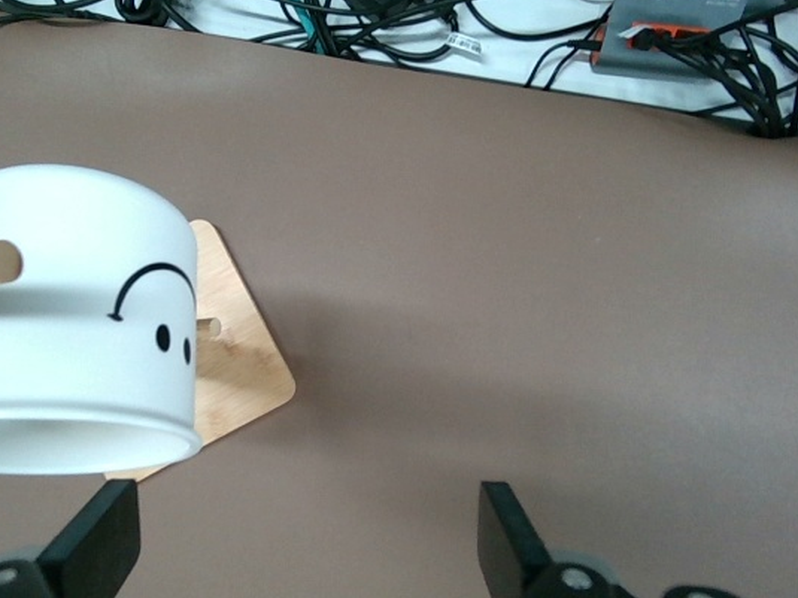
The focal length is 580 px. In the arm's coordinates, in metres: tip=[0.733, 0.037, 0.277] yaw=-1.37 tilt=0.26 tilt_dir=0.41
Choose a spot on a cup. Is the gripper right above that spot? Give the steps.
Cup: pixel (57, 370)
Where the gripper would land: (353, 436)
Gap right in the picture ≈ -0.066 m
Gap up in the picture ≈ 0.040 m
Picture right, in the arm's axes = (cos(yaw), sin(yaw)) = (cos(-1.37), sin(-1.37)) = (0.199, -0.980)
Picture up, in the arm's axes = (-sin(yaw), cos(yaw)) = (0.980, 0.199)
Move = gap right × picture right + gap up × picture up = -0.066 × (0.199, -0.980) + 0.040 × (0.980, 0.199) = (0.026, 0.073) m
Target = tip + move = (0.733, 0.037) + (0.026, 0.073) = (0.759, 0.110) m
Distance to move = √(0.026² + 0.073²) = 0.077 m
Lined up (within 0.02 m)? 0.077 ≥ 0.02, so no
